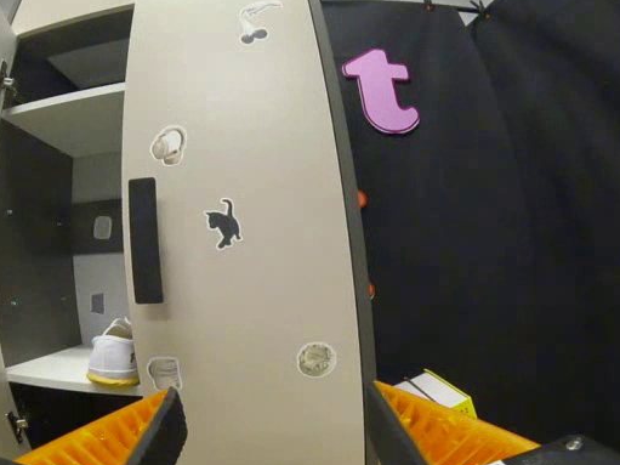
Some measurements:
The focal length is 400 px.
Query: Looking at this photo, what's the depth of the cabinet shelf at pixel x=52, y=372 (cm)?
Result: Depth: 45 centimeters.
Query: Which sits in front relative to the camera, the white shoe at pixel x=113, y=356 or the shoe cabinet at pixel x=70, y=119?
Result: The white shoe is closest.
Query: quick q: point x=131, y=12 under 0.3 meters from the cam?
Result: No
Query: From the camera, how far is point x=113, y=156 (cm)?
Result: I'd estimate 74 centimeters.
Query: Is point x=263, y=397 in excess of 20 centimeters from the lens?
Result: Yes
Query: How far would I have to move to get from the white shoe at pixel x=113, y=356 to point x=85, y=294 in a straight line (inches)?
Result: Around 14 inches, point to point.
